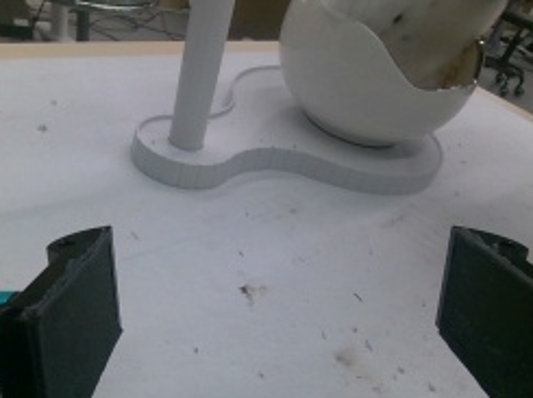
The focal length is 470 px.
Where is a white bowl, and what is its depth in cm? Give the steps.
Location: (353, 92)
Edges: (282, 48), (461, 108)
Size in the image = √((461 - 282)² + (108 - 48)²) = 189 px
Real size ≈ 12.1 cm
Distance from the camera = focal length · real size / size in the image = 470 · 12.1 / 189 = 30.1 cm
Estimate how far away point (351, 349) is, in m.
0.201
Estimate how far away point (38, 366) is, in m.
0.070
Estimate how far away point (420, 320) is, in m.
0.226
